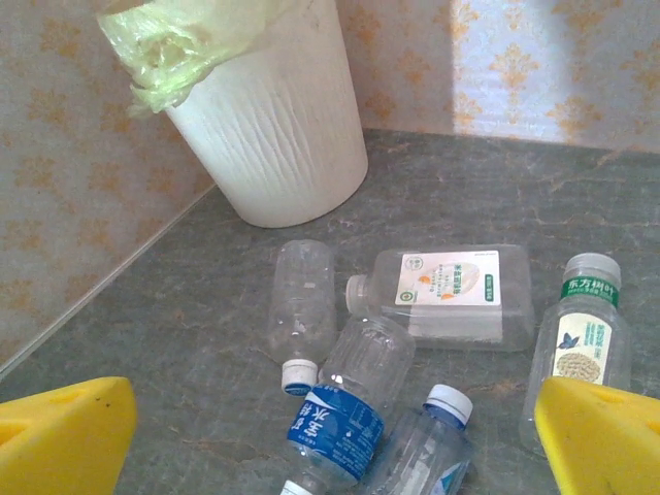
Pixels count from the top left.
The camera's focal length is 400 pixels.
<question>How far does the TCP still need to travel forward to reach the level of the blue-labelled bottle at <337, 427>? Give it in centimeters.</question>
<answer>around 12.9 centimeters</answer>
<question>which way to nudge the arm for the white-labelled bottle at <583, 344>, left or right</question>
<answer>right</answer>
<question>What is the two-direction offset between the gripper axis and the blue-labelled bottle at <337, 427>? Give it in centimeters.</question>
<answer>0.2 centimeters right, 16.7 centimeters down</answer>
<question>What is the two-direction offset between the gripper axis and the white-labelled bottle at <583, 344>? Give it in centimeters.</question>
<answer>17.0 centimeters right, 10.9 centimeters down</answer>
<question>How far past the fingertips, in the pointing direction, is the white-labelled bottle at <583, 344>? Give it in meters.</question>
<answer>around 0.147 meters</answer>
